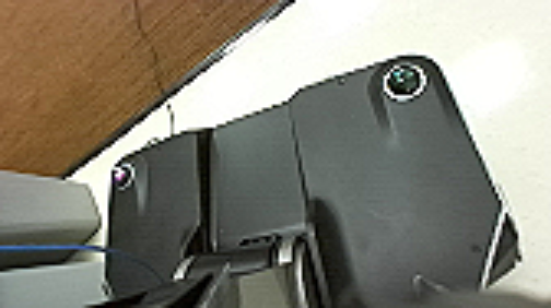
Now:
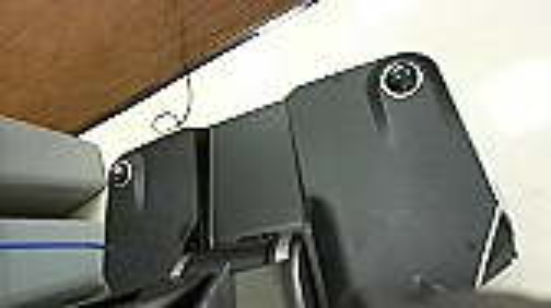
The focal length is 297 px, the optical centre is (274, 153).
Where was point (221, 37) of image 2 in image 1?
[194, 60]
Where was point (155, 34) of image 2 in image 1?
[130, 67]
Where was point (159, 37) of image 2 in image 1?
[134, 69]
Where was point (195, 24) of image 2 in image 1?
[168, 51]
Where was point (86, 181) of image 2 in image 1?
[82, 221]
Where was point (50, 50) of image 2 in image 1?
[27, 100]
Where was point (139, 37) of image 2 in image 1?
[115, 73]
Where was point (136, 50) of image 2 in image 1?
[113, 86]
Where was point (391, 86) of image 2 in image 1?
moved
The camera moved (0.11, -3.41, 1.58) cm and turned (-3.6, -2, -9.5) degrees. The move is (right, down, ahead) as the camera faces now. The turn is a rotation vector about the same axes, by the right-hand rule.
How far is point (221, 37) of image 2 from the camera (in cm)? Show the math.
Match in image 1: (194, 60)
Lens distortion: small
With the camera's turn undone = (194, 60) rotated by (3.6, 2, 9.5) degrees = (221, 29)
Disparity in y = 29 - 37 = -8 px, too small to triangulate
Depth by eye ~ 88.9 cm
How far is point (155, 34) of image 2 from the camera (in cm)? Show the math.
Match in image 1: (130, 67)
Lens distortion: small
With the camera's turn undone = (130, 67) rotated by (3.6, 2, 9.5) degrees = (157, 26)
Disparity in y = 26 - 34 = -8 px, too small to triangulate
Depth by eye ~ 102.3 cm
